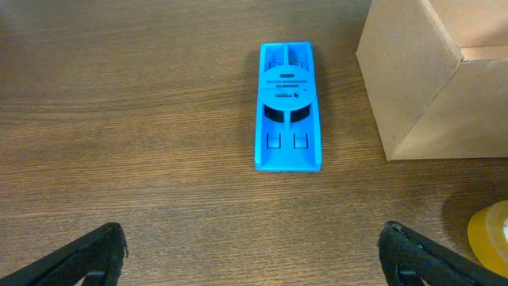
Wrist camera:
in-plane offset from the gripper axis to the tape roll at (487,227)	148 mm right, then 46 mm down
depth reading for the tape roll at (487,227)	161 mm
